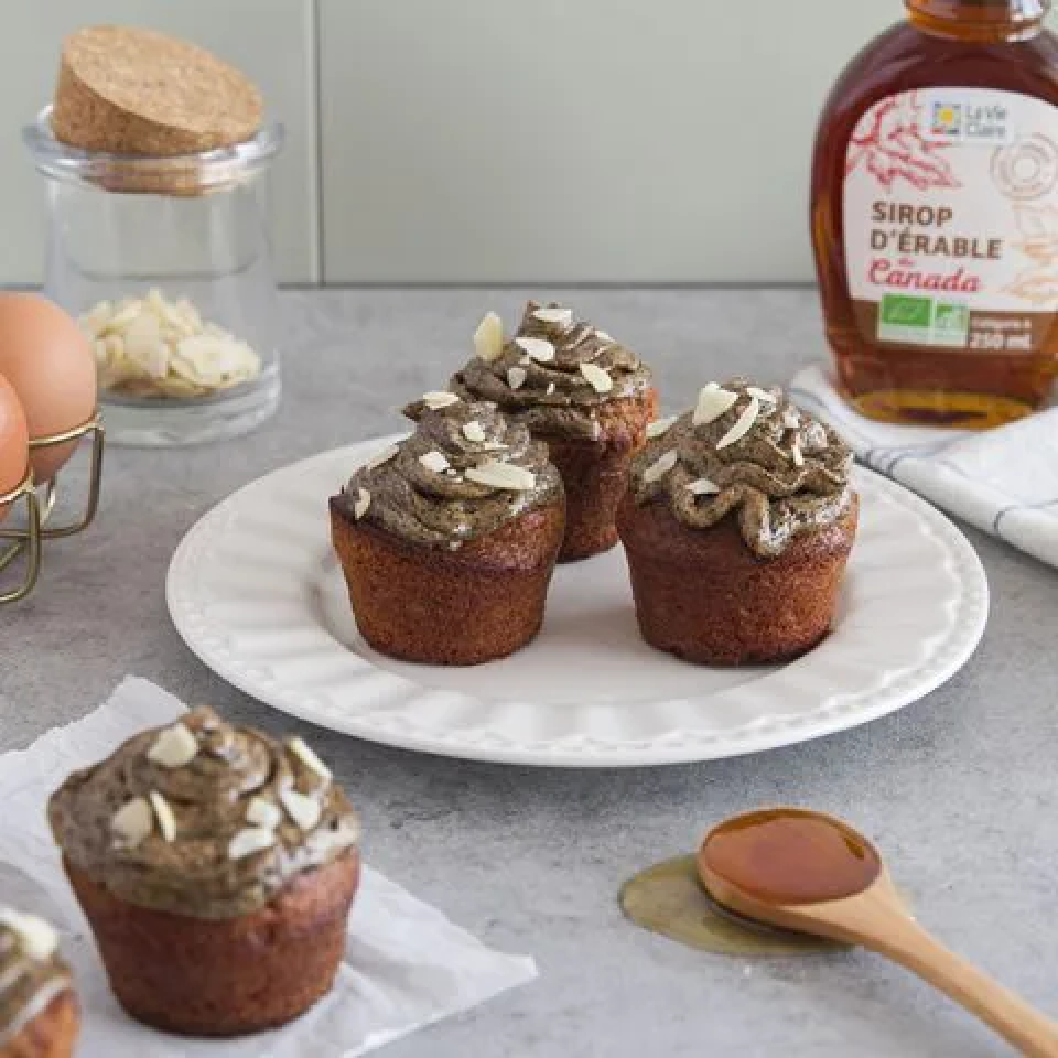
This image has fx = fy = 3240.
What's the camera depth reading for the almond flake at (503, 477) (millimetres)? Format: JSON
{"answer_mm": 877}
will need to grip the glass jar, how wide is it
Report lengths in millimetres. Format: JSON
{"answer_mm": 69}
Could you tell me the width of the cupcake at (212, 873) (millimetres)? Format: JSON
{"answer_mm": 64}
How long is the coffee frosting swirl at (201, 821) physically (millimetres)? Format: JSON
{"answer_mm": 68}
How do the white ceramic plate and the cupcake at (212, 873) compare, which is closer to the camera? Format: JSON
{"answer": "cupcake"}
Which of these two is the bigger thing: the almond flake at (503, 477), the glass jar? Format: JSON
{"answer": "glass jar"}
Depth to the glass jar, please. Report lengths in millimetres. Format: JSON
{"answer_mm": 1079}
